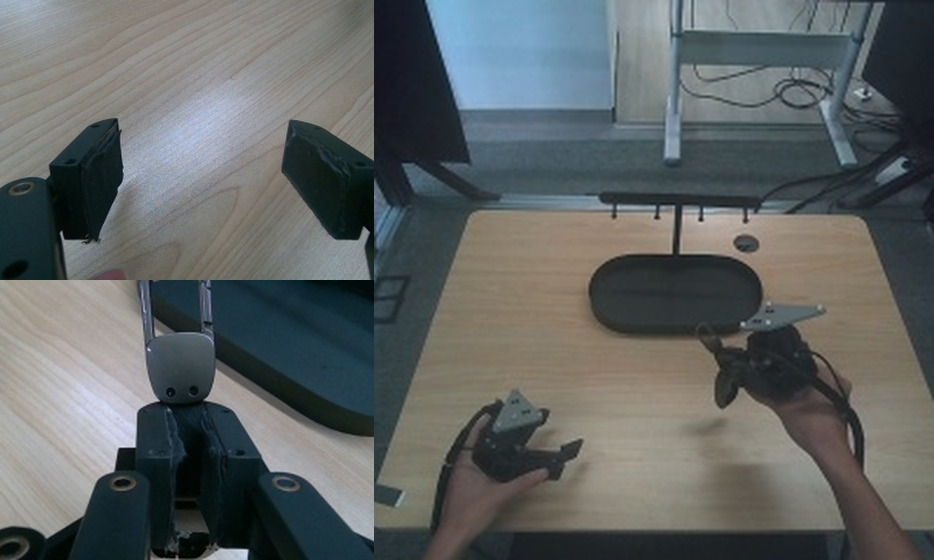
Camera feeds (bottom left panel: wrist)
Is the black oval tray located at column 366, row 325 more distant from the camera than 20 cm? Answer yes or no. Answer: Yes
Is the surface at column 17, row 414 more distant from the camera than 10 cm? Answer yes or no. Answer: Yes
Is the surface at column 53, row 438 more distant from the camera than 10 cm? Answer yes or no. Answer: Yes
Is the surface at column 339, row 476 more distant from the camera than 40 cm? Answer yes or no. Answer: No
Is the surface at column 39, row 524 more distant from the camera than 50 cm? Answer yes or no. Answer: No
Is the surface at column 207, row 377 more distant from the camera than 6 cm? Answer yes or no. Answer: Yes
